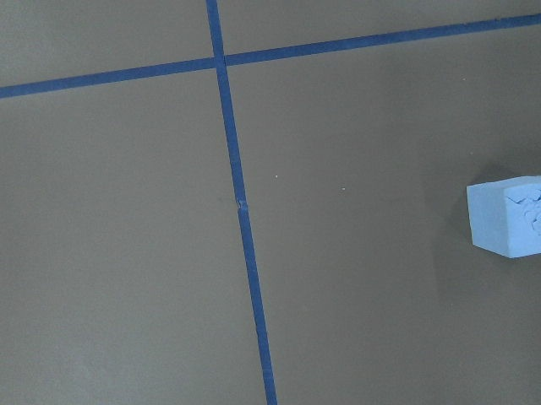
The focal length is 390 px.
The distance from the camera to point <286, 195> is 37.7 cm.
In this image, the depth of point <65, 179> is roughly 37.0 cm.
The actual distance between point <162, 208> and point <428, 245> is close to 26.0 cm.
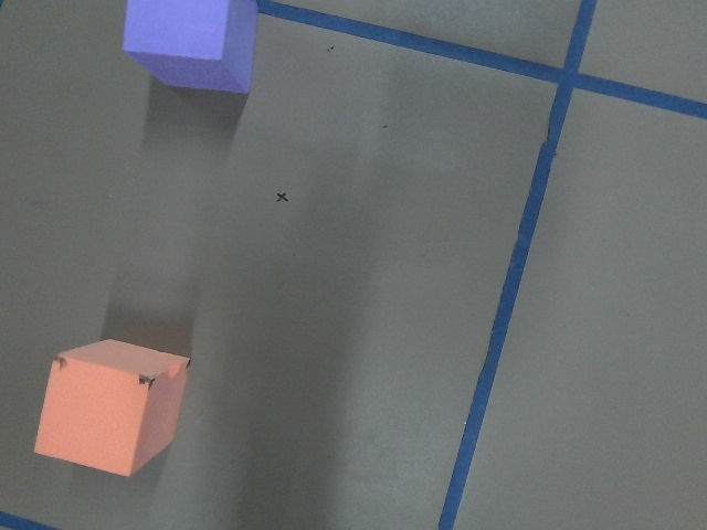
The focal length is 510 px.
The distance from the camera to point <345, 451> is 35.0 cm.
In this image, the depth of point <270, 433> is roughly 35.2 cm.
The actual distance between point <113, 468> and point <149, 157> is close to 20.1 cm.
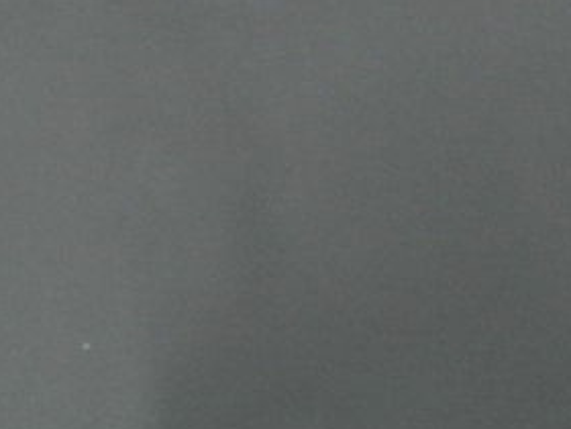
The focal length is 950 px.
The distance from the camera to point <151, 135> is 17.1 cm.
In this image, the depth of point <565, 33> is roughly 17.5 cm.
The actual distance between point <272, 356> and point <270, 242> is close to 2.0 cm.
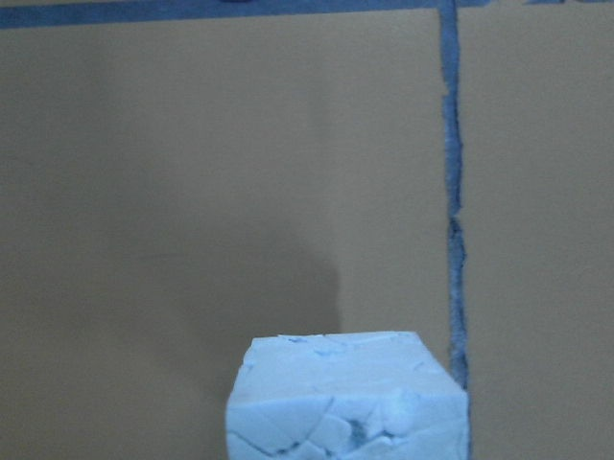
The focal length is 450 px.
The distance from the camera to point <174, 224> is 21.3 cm.
In this image, the depth of point <102, 220> is roughly 21.1 cm.
The actual distance between point <102, 220> and point <403, 403> is close to 16.1 cm.
